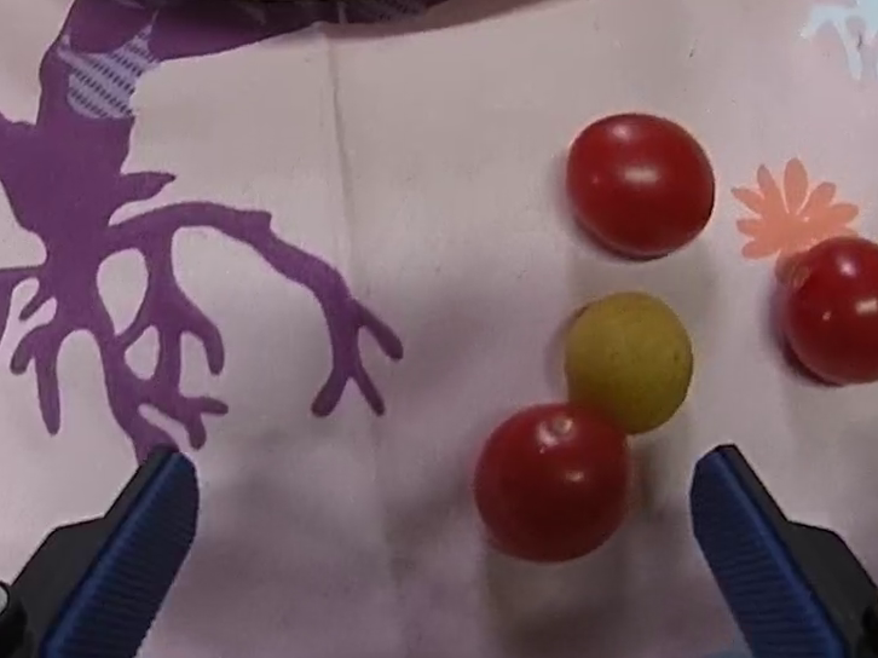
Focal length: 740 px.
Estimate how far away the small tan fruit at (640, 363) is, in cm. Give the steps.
True size ≈ 2.6 cm
Endpoints: (569, 323), (687, 391)
Size in pixels = √((687 − 569)² + (391 − 323)²) = 136 px
Depth = focal length × true size ÷ size in pixels = 740 × 2.6 ÷ 136 = 14.1 cm
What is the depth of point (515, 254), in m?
0.16
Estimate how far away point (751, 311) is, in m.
0.16
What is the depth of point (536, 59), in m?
0.18
